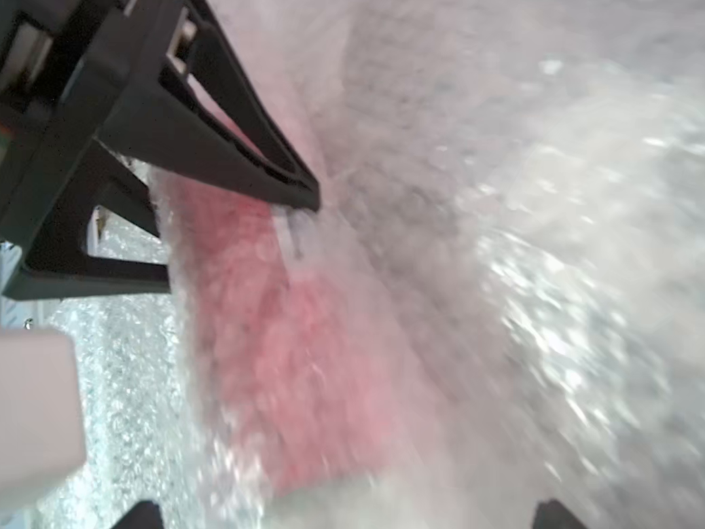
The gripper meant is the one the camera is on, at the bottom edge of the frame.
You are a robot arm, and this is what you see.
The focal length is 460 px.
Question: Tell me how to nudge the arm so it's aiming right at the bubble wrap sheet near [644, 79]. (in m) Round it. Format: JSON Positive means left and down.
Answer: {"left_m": -0.09, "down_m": -0.07}

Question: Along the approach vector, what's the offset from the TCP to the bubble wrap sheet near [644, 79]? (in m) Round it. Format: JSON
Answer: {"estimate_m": 0.09}

